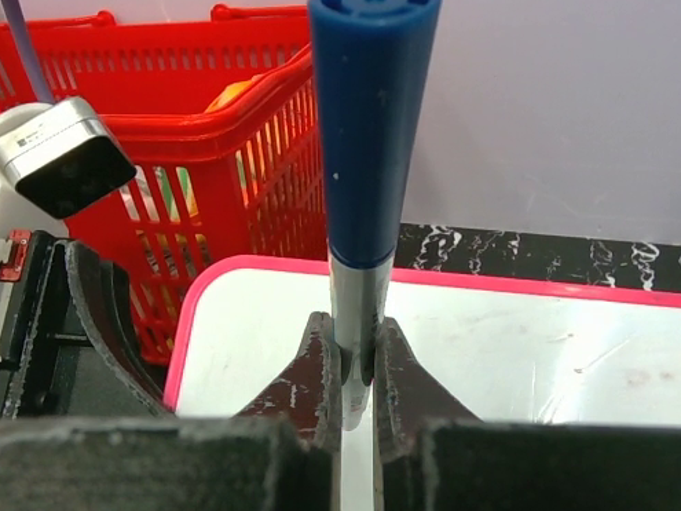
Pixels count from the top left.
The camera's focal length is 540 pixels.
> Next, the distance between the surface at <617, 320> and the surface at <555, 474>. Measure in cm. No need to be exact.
Straight-line distance, the surface at <617, 320> to the surface at <555, 474>: 21 cm.
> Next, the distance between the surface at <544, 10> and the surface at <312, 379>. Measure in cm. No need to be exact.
Straight-line distance, the surface at <544, 10> to the surface at <312, 379>: 48 cm.
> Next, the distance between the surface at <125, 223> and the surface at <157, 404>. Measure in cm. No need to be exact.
Straight-line distance, the surface at <125, 223> to the surface at <157, 404>: 19 cm.
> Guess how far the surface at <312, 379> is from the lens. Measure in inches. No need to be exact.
The surface at <312, 379> sits 4 in from the camera.
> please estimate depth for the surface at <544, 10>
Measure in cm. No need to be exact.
The surface at <544, 10> sits 47 cm from the camera.
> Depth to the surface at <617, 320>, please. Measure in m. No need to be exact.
The range from the camera to the surface at <617, 320> is 0.22 m.
